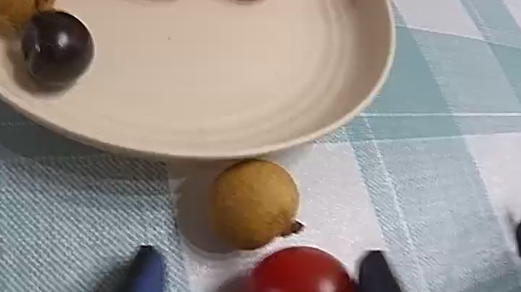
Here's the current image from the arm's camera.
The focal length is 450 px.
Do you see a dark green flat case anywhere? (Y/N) N
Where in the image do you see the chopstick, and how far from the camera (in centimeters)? no chopstick visible
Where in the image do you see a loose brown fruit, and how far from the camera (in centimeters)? [254, 203], 12.2 cm
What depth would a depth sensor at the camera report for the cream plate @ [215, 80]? around 16.6 cm
